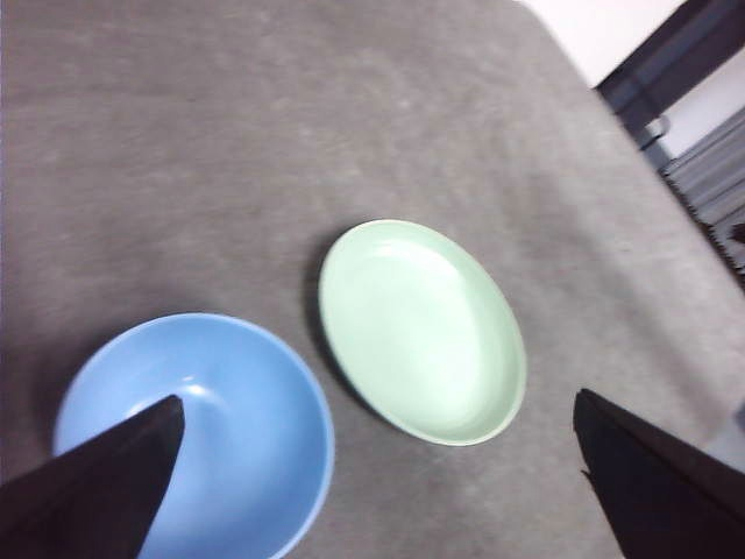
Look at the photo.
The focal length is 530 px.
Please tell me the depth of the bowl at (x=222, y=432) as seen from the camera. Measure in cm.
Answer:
32
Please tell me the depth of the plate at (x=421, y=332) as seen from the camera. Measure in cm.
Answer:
45
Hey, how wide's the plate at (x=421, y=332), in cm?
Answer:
20
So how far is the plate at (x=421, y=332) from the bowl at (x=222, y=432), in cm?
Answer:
19
